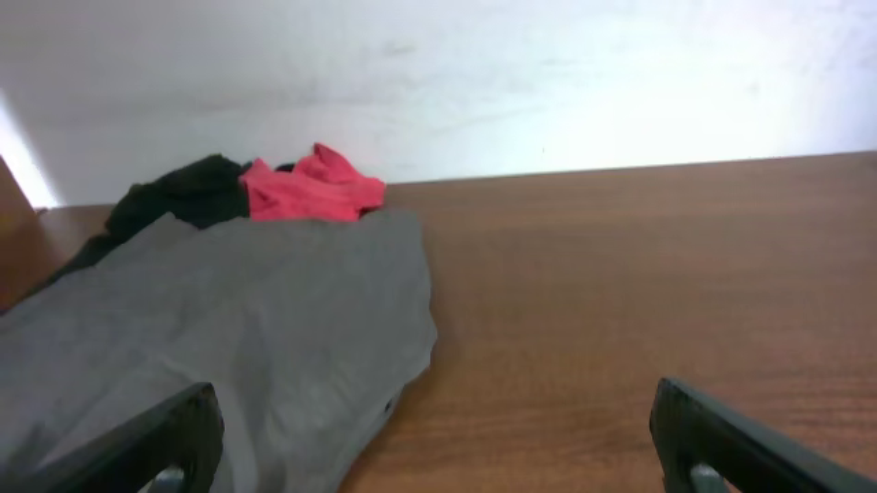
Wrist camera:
The axial distance from the jaws to the grey garment located at column 269, row 308 is 8.1 in.
The lateral move that lines the hand up with the grey garment located at column 269, row 308 is 5.0 in to the left.
